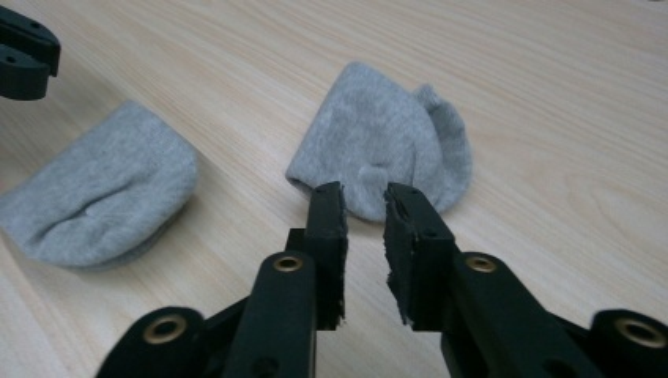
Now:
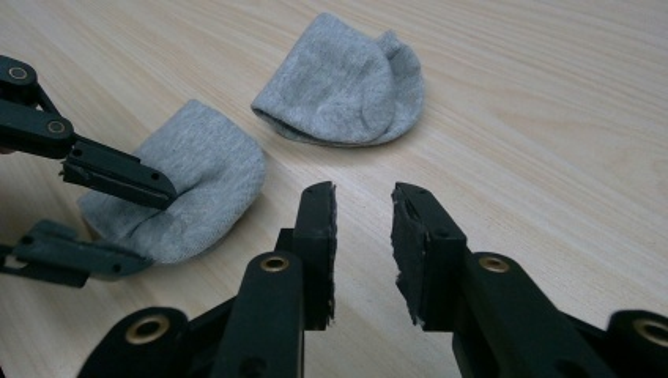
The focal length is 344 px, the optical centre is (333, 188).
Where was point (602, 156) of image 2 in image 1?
[526, 167]
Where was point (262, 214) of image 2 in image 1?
[195, 219]
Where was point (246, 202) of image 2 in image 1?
[174, 204]
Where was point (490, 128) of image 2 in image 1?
hidden
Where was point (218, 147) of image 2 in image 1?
[150, 149]
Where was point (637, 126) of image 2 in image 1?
[557, 140]
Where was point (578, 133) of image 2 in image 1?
[506, 145]
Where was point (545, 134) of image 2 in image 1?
[477, 145]
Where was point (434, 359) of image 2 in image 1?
[356, 363]
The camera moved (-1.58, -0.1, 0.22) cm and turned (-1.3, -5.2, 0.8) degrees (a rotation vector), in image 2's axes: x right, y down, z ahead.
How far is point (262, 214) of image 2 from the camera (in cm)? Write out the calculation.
Match in image 1: (195, 219)
Lens distortion: small
Without the rotation = (195, 219) rotated by (1.3, 5.2, -0.8) degrees = (231, 212)
Disparity in x = 231 − 262 = -31 px
Pixels from centre = 231 − 333 = -102 px
Depth = (focal length × move right − pixels from centre × move ahead) / disparity = (344 × (-1.58) − (-102) × 0.22) / (-31) = (-543.52 − (-22.44)) / (-31) = -521.08 / (-31) = 16.8 cm
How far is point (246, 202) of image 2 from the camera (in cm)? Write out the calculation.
Match in image 1: (174, 204)
Lens distortion: small
Without the rotation = (174, 204) rotated by (1.3, 5.2, -0.8) degrees = (211, 198)
Disparity in x = 211 − 246 = -35 px
Pixels from centre = 211 − 333 = -122 px
Depth = (focal length × move right − pixels from centre × move ahead) / disparity = (344 × (-1.58) − (-122) × 0.22) / (-35) = (-543.52 − (-26.84)) / (-35) = -516.68 / (-35) = 14.8 cm
